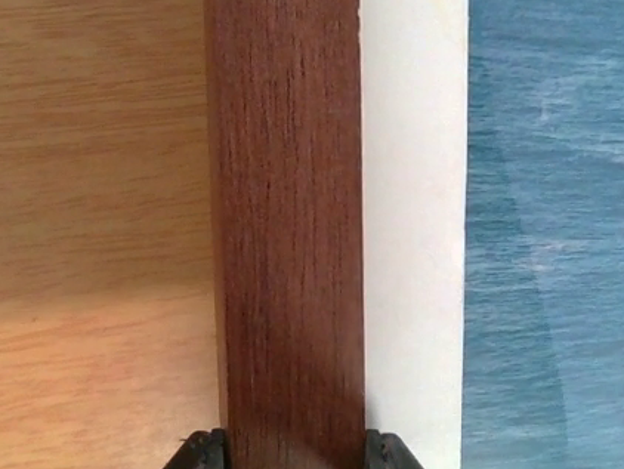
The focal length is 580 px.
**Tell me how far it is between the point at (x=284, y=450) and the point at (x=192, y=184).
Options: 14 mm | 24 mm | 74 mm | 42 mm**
74 mm

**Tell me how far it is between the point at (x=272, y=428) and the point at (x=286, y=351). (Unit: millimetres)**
11 mm

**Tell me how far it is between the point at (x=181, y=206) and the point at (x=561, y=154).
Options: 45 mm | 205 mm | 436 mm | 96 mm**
96 mm

